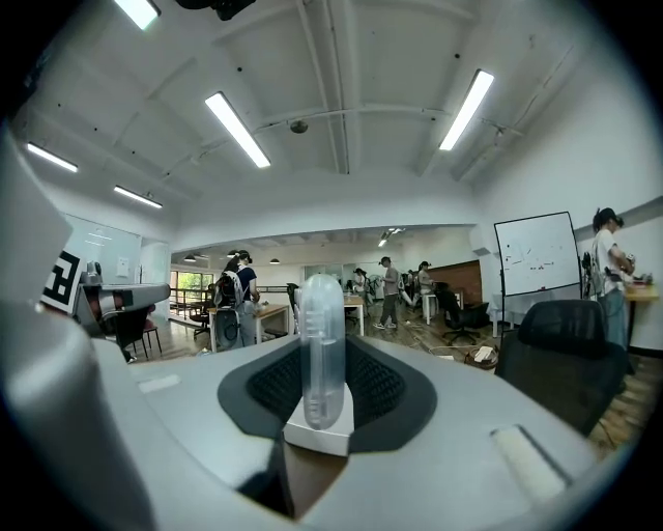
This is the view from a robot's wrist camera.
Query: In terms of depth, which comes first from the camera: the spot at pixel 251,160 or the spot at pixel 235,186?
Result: The spot at pixel 251,160.
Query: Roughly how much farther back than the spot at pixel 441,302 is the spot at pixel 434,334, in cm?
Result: ~39 centimeters.
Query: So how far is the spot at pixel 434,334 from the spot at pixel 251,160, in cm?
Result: ~482 centimeters.
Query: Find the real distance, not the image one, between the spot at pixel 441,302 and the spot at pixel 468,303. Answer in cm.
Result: ~191 centimeters.
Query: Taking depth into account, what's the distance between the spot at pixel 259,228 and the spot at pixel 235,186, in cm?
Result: ~143 centimeters.
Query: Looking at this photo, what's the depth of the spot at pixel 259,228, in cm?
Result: ~305 centimeters.
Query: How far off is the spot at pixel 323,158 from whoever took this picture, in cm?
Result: ~268 centimeters.
